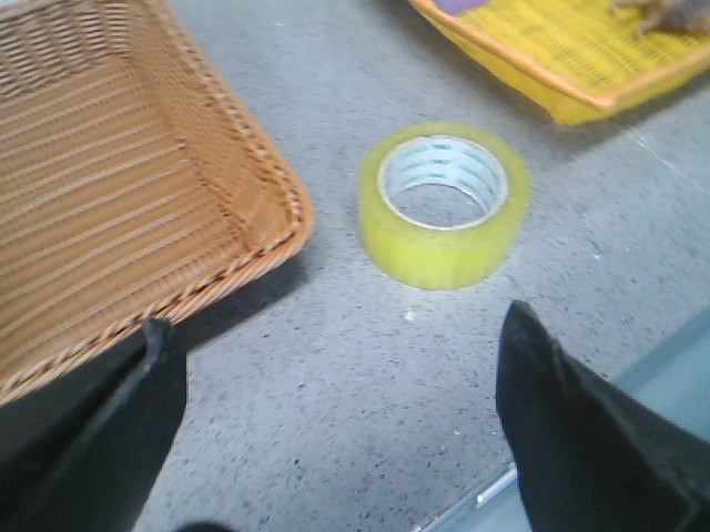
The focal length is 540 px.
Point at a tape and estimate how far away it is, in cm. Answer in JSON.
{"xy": [464, 157], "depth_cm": 37.7}
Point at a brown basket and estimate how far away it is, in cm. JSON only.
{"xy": [149, 198], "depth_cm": 38.8}
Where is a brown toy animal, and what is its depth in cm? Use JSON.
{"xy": [659, 19], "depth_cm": 47.5}
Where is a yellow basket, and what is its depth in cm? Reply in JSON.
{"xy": [570, 54], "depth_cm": 47.5}
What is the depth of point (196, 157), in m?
0.402
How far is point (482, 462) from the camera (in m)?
0.292
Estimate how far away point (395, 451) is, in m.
0.296
